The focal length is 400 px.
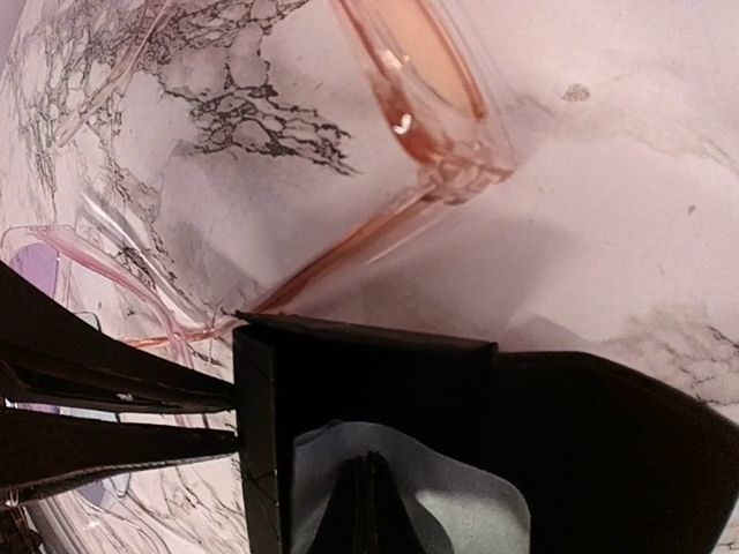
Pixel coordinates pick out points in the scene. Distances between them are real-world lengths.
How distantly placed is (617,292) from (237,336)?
7.9 centimetres

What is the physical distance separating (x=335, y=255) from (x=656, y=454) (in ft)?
0.289

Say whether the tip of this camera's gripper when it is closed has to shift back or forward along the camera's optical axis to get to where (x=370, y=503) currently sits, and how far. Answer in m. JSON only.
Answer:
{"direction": "back", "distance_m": 0.022}

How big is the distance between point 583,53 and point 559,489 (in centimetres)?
9.5

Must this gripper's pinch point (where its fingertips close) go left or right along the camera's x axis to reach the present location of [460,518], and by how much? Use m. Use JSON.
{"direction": "right", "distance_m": 0.023}

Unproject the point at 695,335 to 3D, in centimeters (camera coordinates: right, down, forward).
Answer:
(6.9, 1.3, 6.1)

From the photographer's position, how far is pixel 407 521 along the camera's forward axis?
6.5cm

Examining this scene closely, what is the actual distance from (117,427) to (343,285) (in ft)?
0.201

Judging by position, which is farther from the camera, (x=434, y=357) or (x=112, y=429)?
(x=434, y=357)

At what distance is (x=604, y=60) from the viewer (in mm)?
66

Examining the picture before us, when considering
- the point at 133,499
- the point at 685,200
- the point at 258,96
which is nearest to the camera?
the point at 685,200

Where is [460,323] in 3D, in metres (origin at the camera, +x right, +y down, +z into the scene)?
(0.022, 0.011, 0.085)

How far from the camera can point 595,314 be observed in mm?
72

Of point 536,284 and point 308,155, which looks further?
point 308,155

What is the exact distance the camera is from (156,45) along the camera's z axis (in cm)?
13.4

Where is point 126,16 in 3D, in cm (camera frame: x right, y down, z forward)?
(-11.8, -13.0, 14.9)

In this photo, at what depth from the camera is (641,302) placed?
0.219ft

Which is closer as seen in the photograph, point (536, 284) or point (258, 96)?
point (536, 284)

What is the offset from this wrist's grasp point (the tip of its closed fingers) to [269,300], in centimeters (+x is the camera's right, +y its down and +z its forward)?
(-2.6, -4.4, 1.6)

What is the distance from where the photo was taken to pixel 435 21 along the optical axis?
0.269 ft

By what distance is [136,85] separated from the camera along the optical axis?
5.54 inches

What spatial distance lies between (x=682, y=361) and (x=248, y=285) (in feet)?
0.369

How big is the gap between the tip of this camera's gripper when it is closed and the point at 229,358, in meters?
0.056

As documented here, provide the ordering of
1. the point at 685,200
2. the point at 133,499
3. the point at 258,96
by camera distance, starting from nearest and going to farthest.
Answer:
the point at 685,200 < the point at 258,96 < the point at 133,499

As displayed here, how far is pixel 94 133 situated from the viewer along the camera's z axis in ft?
0.527

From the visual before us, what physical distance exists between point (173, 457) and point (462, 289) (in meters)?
0.070

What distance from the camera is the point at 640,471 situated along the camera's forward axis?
6.2cm
